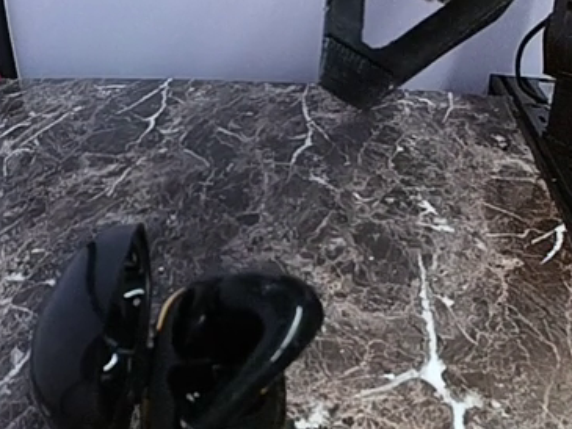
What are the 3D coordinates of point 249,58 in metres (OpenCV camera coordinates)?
(-0.046, -0.208, 0.698)

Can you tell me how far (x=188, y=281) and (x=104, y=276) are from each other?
0.252 metres

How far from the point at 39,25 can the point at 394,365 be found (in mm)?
716

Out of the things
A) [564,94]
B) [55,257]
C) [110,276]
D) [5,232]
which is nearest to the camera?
[110,276]

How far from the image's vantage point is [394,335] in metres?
0.293

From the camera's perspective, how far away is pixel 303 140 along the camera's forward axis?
1.632ft

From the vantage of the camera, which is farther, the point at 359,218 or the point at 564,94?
the point at 564,94

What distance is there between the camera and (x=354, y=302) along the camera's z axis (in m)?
0.316

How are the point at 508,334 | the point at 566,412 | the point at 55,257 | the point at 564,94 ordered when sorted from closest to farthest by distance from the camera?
1. the point at 566,412
2. the point at 508,334
3. the point at 55,257
4. the point at 564,94

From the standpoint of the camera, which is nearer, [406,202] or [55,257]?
[55,257]

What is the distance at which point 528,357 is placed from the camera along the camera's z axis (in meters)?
0.274

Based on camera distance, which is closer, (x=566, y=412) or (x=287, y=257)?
(x=566, y=412)

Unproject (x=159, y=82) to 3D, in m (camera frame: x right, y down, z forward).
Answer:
(-0.157, -0.165, 0.644)

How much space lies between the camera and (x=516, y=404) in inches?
9.79

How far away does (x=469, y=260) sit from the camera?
1.142 feet

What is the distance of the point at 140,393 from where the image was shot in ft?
0.255

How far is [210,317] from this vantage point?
90mm

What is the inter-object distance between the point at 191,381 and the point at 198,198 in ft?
1.123

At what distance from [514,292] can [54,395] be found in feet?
1.017

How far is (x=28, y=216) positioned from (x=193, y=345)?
0.357 metres

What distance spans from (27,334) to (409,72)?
26.0cm

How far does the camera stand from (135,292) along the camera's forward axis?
0.288 ft

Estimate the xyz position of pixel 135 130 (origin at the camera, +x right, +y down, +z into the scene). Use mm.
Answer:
(-150, -84, 519)
